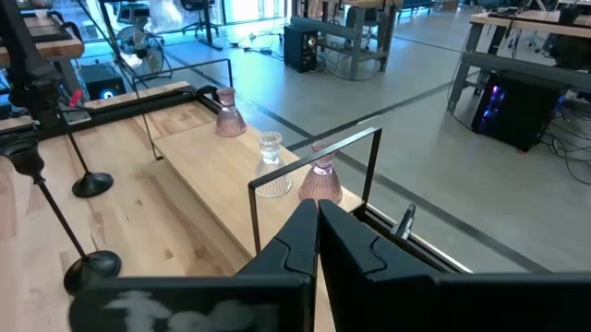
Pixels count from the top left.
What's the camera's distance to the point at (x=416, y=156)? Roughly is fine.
Roughly 8 ft.
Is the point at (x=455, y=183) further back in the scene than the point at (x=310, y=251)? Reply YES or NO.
YES
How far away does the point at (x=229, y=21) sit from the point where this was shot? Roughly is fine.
Around 18 ft.
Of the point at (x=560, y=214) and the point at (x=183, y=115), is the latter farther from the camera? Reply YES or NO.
NO
